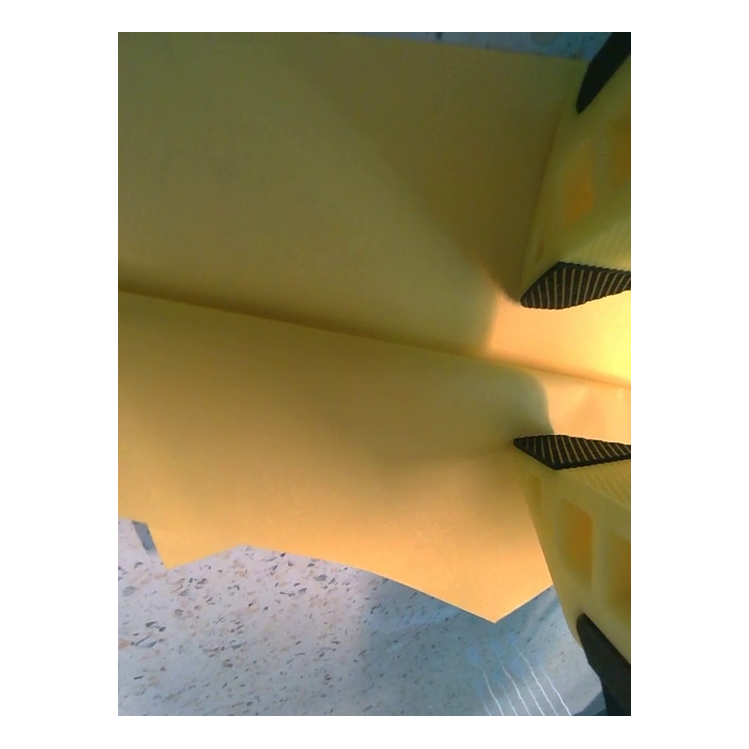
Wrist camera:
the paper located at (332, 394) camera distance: 8.3 cm
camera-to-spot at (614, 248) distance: 6.1 cm
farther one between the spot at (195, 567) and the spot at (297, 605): The spot at (297, 605)
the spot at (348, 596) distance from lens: 13.7 cm
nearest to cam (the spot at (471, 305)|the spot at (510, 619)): The spot at (471, 305)
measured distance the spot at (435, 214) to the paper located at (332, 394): 3.8 cm
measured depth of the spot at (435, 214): 7.1 cm
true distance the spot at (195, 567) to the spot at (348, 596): 5.7 cm
